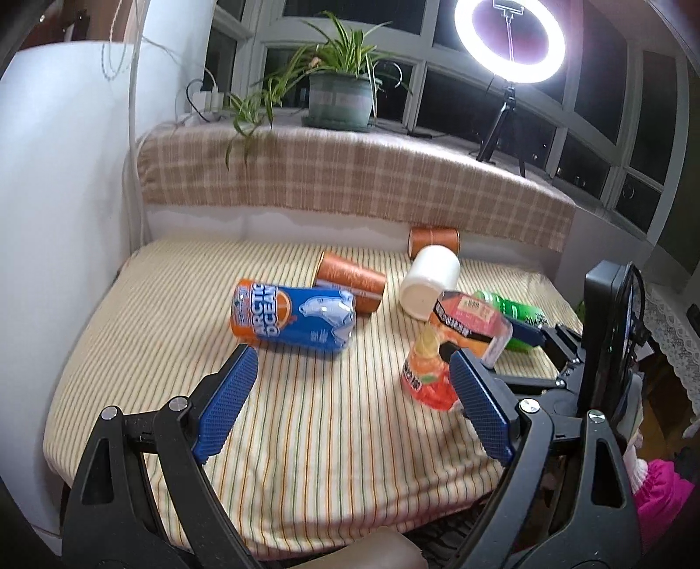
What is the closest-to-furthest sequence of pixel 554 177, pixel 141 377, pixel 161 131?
pixel 141 377
pixel 161 131
pixel 554 177

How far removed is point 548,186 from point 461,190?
29.7cm

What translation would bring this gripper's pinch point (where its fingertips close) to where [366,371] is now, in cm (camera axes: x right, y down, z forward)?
(1.7, 6.7, 14.6)

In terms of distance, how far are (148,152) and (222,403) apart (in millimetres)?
494

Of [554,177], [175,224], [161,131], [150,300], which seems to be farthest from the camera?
[554,177]

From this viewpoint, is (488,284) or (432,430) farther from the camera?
(488,284)

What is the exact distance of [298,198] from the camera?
43.1 cm

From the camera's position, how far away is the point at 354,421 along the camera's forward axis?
0.745 ft

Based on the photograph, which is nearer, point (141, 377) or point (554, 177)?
point (141, 377)

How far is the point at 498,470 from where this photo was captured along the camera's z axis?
0.601 feet

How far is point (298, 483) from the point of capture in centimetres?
16.9

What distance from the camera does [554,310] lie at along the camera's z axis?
41.2 cm

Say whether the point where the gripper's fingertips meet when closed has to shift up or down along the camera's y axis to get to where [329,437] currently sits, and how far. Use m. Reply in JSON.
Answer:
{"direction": "down", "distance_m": 0.109}

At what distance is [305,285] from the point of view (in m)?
0.384

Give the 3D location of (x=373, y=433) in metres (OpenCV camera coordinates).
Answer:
(0.021, 0.144, 0.219)

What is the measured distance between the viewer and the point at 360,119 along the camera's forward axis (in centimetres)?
45.9

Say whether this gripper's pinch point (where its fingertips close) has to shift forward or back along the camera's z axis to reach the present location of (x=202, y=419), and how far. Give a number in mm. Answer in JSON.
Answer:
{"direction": "back", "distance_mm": 70}

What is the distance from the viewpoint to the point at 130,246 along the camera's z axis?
0.391 meters

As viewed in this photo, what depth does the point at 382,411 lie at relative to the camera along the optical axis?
0.239m

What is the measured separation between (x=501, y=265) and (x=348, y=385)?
0.428m

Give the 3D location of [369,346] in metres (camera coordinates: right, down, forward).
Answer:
(0.021, 0.081, 0.307)

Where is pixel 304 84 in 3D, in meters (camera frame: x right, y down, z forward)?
(-0.201, -0.830, 0.933)

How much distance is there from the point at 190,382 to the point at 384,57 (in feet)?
4.074

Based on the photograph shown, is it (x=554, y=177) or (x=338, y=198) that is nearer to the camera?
(x=338, y=198)

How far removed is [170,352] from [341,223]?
0.343 m

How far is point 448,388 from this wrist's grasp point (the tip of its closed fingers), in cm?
12.8

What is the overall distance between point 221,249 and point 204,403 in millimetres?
407
